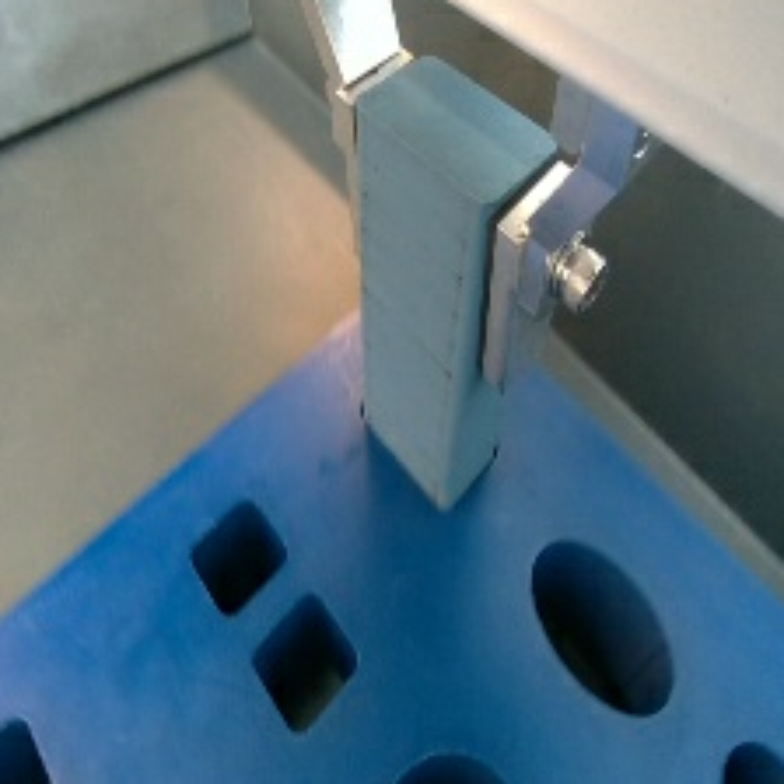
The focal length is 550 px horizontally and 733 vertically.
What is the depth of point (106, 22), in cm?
34.8
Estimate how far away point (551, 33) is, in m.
0.08
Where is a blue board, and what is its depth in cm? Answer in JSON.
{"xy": [712, 729], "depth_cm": 14.6}
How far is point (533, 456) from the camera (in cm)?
18.4
